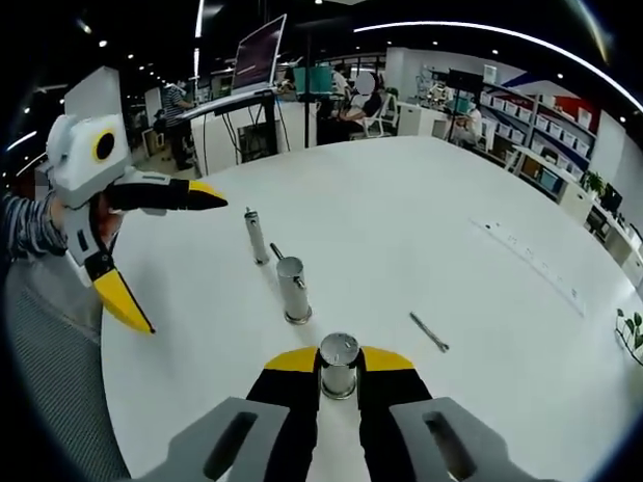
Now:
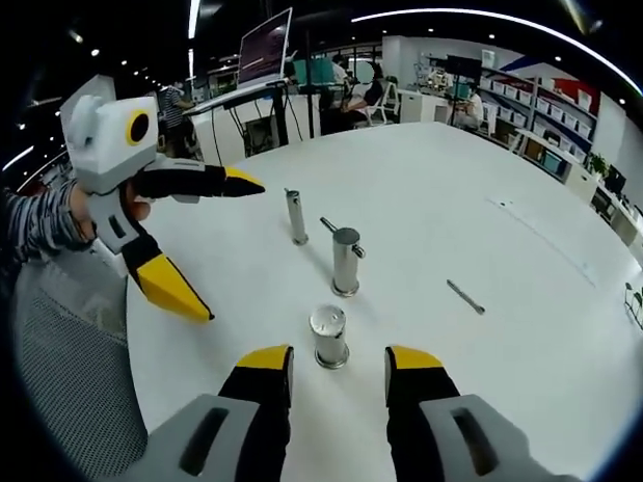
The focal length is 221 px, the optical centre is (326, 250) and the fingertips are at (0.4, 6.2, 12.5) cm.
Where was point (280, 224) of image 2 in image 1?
[246, 242]
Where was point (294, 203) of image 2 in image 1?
[252, 224]
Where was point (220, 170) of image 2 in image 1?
[185, 184]
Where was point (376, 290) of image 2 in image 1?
[330, 318]
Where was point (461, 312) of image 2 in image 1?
[422, 348]
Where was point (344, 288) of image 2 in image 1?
[295, 315]
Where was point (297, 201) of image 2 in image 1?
[255, 222]
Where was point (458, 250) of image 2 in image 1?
[428, 279]
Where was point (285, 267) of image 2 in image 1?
[243, 286]
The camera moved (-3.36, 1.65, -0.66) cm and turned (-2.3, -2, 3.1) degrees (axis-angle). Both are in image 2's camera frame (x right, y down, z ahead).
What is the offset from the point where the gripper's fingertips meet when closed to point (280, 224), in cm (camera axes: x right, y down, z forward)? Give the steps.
Same point in image 1: (246, 242)
Lens distortion: too large to triangulate
Estimated depth ≈ 27.7 cm
Right of the camera = (x − centre x) × depth / focal length = (280 − 326) × 27.7 / 221 = -5.8 cm
Down from the camera = (y − centre y) × depth / focal length = (224 − 250) × 27.7 / 221 = -3.3 cm
Offset = (right, down, depth) − fingertips = (-5.8, -3.3, 27.7) − (0.4, 6.2, 12.5) = (-6.2, -9.5, 15.2) cm
Would closing now pinch that exact spot? no
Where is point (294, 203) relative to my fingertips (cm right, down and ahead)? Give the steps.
Same point in image 1: (252, 224)
Lens distortion: too large to triangulate
Estimated depth ≈ 21.0 cm
Right of the camera ≈ -3.2 cm
Down from the camera ≈ -4.6 cm
Offset = (right, down, depth) − fingertips = (-3.2, -4.6, 21.0) − (0.4, 6.2, 12.5) = (-3.6, -10.8, 8.5) cm
Would closing now pinch that exact spot? no
